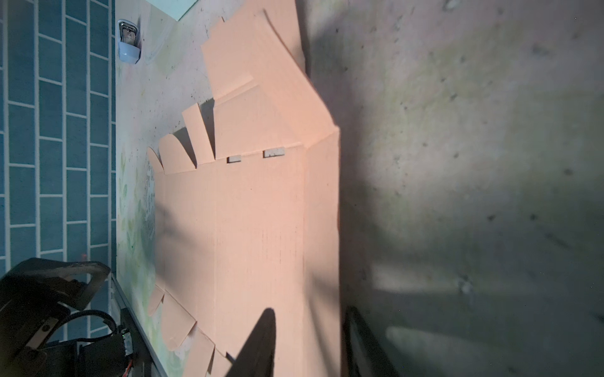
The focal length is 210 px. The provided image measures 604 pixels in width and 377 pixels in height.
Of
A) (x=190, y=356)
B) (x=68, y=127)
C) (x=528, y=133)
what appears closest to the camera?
(x=528, y=133)

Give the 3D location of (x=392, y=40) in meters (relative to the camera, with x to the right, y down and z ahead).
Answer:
(0.034, -0.059, 0.085)

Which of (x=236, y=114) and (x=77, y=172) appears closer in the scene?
(x=236, y=114)

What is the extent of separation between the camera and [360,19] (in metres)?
0.094

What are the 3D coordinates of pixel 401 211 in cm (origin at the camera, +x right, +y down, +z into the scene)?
(3.7, 0.5, 8.3)

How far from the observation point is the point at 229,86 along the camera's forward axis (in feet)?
0.508

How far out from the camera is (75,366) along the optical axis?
31.5 centimetres

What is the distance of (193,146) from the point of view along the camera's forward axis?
0.640ft

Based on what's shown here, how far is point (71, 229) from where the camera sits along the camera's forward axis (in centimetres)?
53.8

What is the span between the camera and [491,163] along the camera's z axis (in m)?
0.066

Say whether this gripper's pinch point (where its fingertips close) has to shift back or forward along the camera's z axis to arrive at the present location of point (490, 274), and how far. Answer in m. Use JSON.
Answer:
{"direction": "back", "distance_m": 0.028}

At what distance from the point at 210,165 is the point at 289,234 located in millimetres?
104

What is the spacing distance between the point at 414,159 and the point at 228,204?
0.418ft

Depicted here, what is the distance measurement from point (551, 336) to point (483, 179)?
0.043 m

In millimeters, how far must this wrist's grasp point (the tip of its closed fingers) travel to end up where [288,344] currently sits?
33

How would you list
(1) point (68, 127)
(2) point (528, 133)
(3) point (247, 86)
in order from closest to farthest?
(2) point (528, 133) < (3) point (247, 86) < (1) point (68, 127)

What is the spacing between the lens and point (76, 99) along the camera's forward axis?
1.765ft

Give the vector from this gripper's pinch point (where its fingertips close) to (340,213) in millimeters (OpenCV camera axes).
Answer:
(17, -43, 7)

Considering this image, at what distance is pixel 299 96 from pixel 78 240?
0.754 m

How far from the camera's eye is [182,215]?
0.731ft

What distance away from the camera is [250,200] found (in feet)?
0.458

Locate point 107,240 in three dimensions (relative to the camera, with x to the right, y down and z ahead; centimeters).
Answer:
(-55.4, 11.1, 58.9)

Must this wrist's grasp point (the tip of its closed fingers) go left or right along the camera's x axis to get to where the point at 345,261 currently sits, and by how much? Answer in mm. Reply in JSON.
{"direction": "right", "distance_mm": 19}

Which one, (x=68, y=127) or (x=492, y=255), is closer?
(x=492, y=255)

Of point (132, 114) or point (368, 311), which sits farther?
point (132, 114)

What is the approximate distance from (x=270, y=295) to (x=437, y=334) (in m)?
0.084

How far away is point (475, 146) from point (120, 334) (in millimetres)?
552
